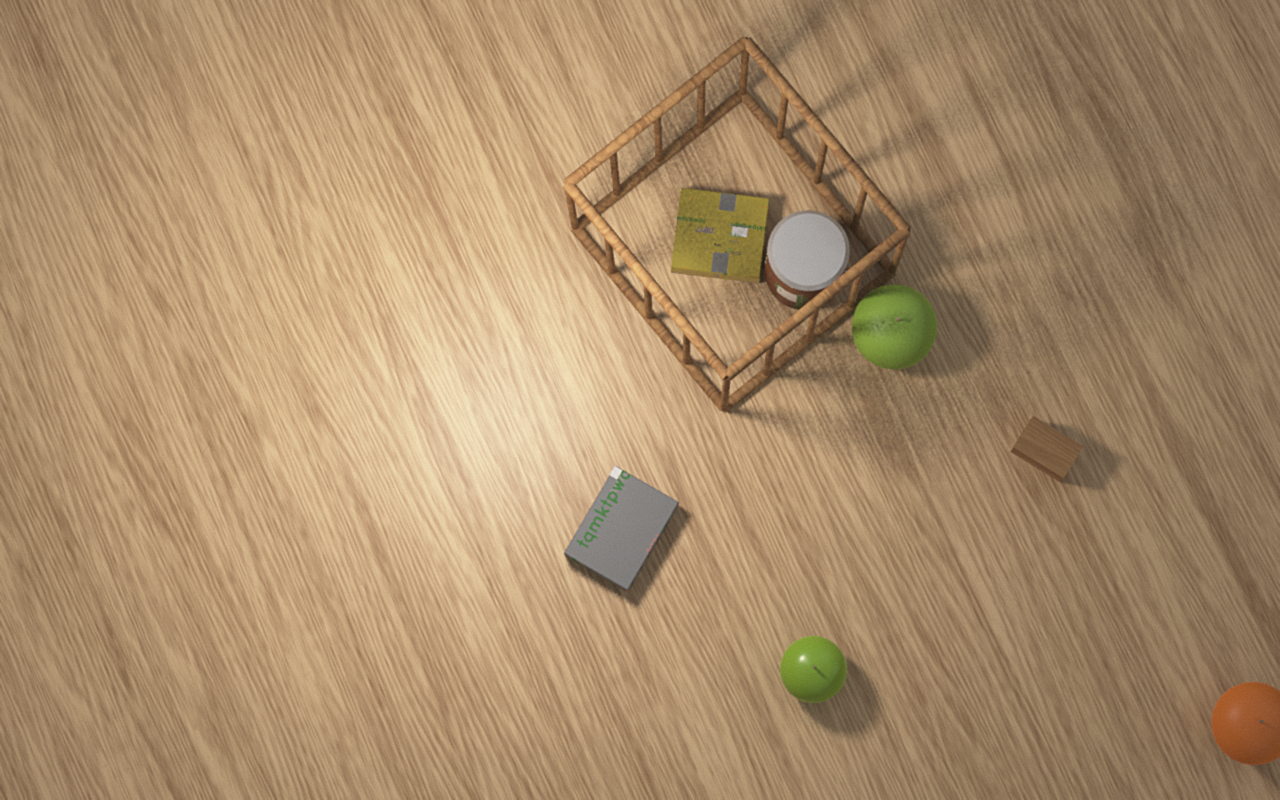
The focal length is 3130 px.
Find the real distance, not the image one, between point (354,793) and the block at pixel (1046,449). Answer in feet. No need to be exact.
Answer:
approximately 2 ft
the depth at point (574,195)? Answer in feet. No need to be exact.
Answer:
approximately 9 ft
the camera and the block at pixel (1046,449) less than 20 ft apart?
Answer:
yes
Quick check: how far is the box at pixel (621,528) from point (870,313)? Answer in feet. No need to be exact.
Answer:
approximately 1 ft
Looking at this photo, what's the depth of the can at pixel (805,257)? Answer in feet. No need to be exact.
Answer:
approximately 9 ft
